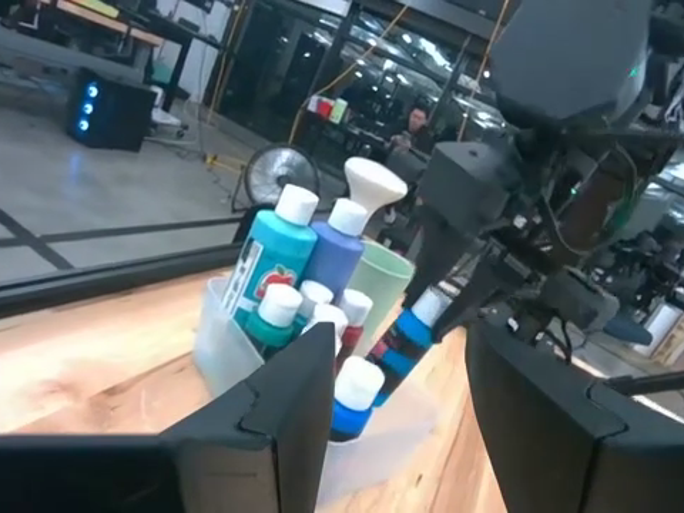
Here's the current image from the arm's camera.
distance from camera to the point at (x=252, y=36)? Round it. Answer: It's 4.74 m away.
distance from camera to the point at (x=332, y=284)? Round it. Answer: It's 0.38 m away.
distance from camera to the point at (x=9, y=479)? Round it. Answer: It's 0.04 m away.
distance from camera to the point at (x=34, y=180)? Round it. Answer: It's 2.54 m away.
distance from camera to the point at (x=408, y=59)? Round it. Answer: It's 4.45 m away.
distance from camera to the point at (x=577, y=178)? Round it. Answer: It's 0.28 m away.
